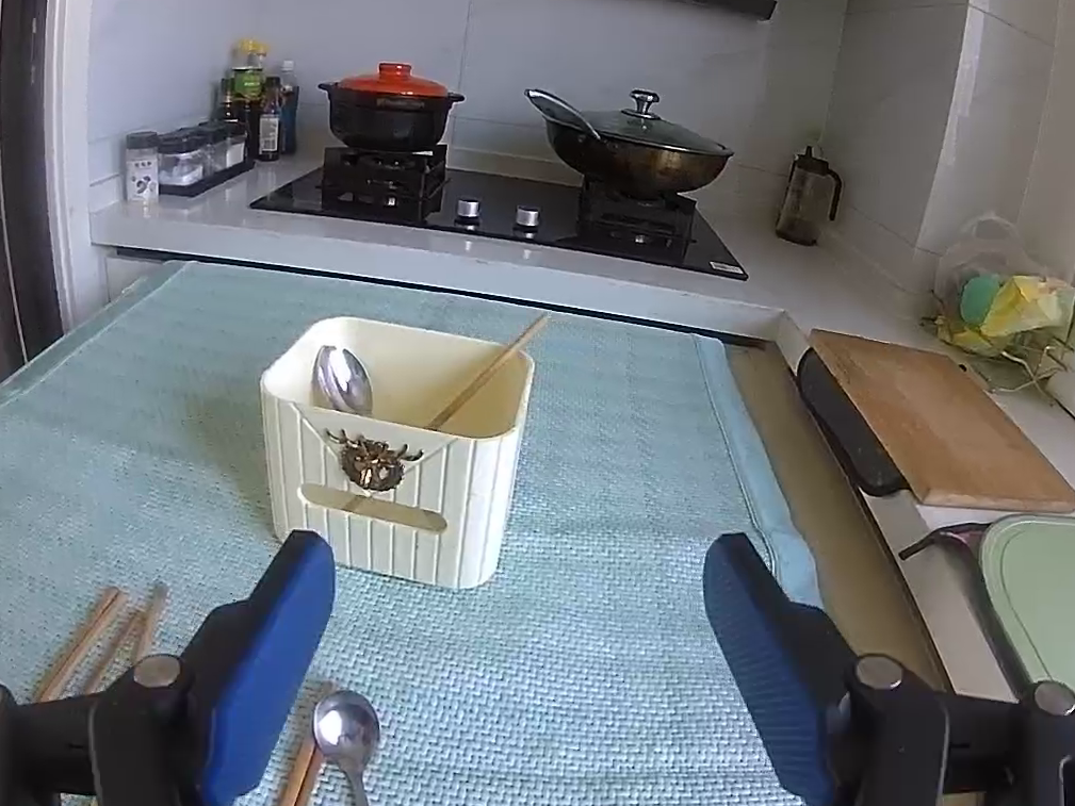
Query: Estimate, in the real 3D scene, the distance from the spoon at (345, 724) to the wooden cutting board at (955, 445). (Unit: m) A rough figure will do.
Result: about 0.55 m
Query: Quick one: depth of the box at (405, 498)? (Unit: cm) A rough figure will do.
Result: about 39 cm
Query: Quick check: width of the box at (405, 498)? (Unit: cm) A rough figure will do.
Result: about 15 cm
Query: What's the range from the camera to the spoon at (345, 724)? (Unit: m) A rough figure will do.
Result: about 0.30 m
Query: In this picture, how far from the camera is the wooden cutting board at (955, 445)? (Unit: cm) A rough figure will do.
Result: about 51 cm
